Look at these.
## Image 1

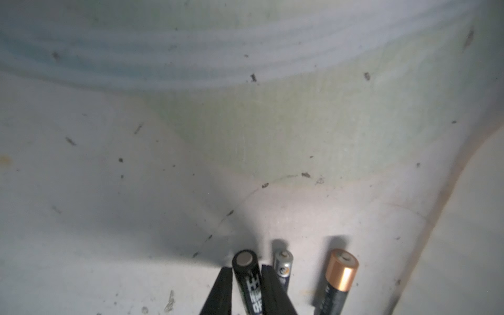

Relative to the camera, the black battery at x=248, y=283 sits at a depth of 0.090 meters.
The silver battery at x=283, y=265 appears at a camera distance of 0.099 meters.
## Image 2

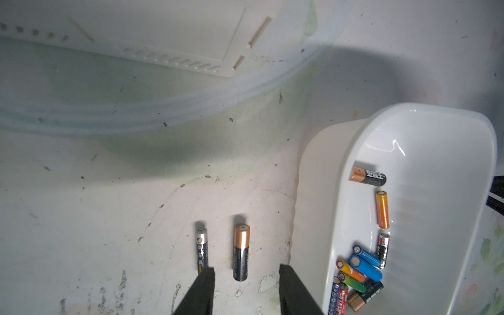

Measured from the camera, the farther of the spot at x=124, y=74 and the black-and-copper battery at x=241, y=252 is the black-and-copper battery at x=241, y=252.
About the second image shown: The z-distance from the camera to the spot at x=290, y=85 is 0.153 meters.
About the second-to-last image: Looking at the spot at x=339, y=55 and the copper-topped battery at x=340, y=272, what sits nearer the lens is the spot at x=339, y=55.
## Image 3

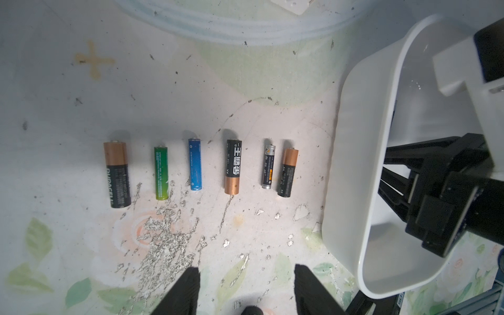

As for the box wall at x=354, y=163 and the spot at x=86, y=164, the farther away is the box wall at x=354, y=163.
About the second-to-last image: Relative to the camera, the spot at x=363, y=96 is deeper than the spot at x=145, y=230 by 0.031 meters.
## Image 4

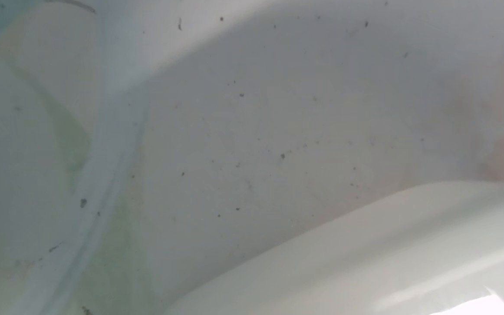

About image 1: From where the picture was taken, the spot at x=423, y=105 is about 0.084 meters away.
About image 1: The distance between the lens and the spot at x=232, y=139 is 0.080 meters.
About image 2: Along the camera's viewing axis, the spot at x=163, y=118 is 0.131 meters out.
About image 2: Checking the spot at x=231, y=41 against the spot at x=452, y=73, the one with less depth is the spot at x=231, y=41.
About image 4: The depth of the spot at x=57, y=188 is 0.108 meters.
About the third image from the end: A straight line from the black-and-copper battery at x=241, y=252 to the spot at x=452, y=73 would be 0.299 meters long.
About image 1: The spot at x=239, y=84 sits 0.073 meters from the camera.
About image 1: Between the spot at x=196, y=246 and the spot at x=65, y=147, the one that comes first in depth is the spot at x=65, y=147.
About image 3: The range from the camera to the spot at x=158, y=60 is 0.141 meters.
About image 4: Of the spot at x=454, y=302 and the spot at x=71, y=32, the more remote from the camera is the spot at x=71, y=32.
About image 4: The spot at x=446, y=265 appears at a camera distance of 0.084 meters.
